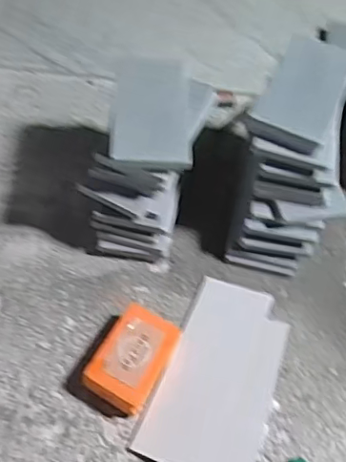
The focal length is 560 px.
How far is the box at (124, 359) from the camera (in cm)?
55.5
